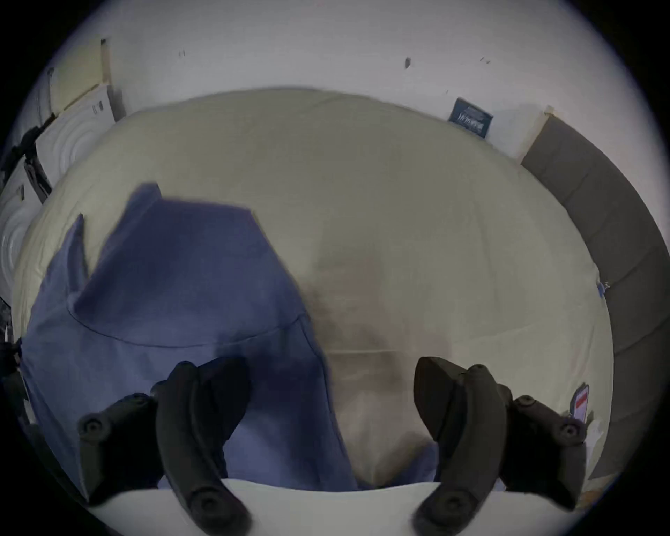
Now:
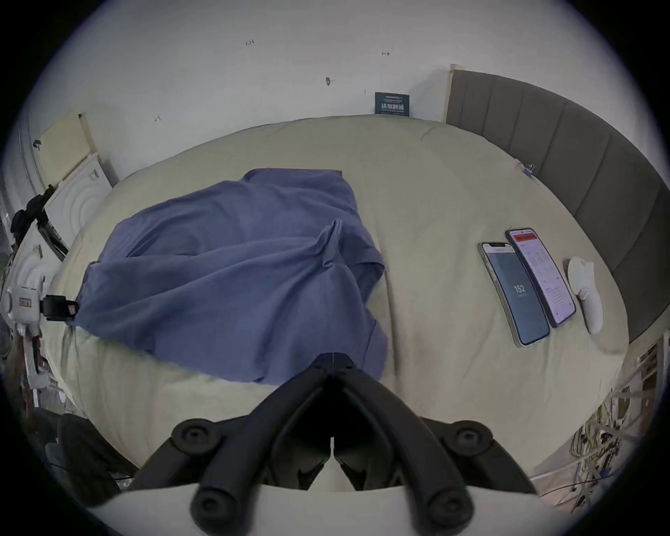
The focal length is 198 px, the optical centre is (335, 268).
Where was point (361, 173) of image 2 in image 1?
[484, 261]
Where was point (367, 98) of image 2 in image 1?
[446, 101]
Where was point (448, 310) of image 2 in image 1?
out of view
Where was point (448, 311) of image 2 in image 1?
out of view
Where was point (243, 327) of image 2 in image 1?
out of view
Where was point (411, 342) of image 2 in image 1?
out of view
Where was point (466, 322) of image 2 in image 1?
out of view
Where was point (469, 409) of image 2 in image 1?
out of view
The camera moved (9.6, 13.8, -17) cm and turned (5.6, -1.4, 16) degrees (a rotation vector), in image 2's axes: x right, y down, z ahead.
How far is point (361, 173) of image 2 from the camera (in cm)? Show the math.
Match in image 1: (484, 261)
Lens distortion: too large to triangulate
Depth by eye ≈ 32.7 cm
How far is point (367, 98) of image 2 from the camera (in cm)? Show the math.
Match in image 1: (446, 101)
Lens distortion: too large to triangulate
Depth by eye ≈ 71.6 cm
